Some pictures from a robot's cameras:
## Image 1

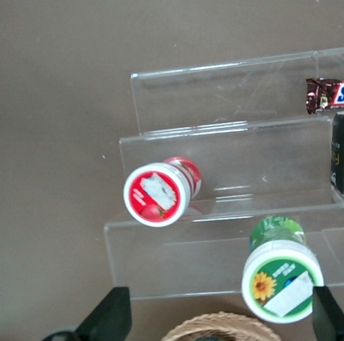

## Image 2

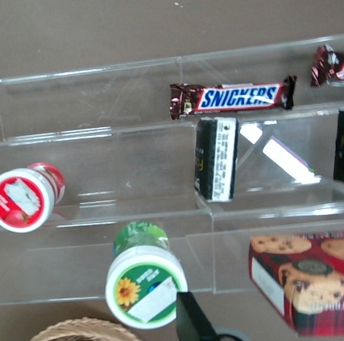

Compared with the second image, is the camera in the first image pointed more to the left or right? left
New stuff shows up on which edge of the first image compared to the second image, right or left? left
